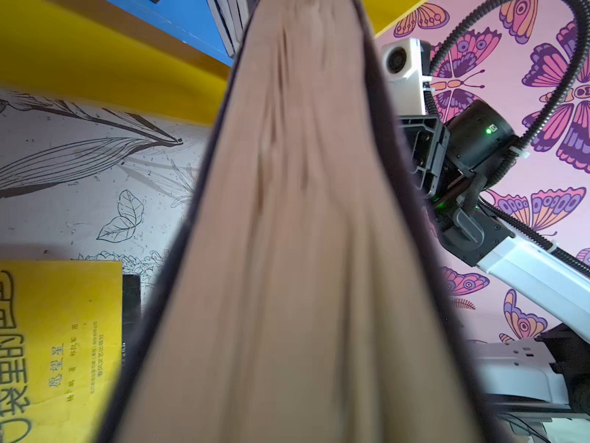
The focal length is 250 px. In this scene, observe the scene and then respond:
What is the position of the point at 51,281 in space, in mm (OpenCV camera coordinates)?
(-178, 41, 176)

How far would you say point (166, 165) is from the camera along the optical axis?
0.350m

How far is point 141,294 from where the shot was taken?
0.269 m

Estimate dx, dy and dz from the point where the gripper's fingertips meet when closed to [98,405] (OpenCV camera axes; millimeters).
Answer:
(-141, 78, 86)

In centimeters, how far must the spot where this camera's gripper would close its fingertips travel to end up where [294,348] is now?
3.5

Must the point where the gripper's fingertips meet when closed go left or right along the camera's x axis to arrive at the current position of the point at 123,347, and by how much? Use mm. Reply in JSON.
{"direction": "left", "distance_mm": 144}

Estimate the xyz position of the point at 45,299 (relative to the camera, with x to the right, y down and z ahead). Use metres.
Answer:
(-0.177, 0.052, 0.171)

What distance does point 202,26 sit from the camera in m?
0.275

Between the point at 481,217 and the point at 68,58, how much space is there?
505mm

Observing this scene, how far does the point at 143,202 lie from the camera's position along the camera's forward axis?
30.5 centimetres

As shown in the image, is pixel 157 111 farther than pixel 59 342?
Yes

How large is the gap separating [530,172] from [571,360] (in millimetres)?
416

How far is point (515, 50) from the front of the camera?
0.565m

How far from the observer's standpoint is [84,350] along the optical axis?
0.182m

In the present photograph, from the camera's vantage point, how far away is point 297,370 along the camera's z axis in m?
0.063

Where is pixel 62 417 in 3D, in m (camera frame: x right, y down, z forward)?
(-0.157, 0.124, 0.164)

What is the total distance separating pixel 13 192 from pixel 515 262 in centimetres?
51.9

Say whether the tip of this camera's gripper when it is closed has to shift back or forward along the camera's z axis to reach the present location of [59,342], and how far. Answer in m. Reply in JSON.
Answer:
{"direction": "forward", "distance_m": 0.077}

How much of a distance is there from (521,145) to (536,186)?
1.492 ft

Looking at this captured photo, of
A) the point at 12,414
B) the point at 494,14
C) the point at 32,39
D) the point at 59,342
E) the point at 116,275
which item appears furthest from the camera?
the point at 494,14

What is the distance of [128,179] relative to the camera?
29.7 centimetres

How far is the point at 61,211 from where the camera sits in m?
0.233

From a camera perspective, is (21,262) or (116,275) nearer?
(21,262)

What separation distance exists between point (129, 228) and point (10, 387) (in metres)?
0.161

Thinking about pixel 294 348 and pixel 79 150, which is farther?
pixel 79 150

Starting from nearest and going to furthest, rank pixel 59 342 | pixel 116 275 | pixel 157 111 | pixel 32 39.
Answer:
pixel 59 342
pixel 116 275
pixel 32 39
pixel 157 111

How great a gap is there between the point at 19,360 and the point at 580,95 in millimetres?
928
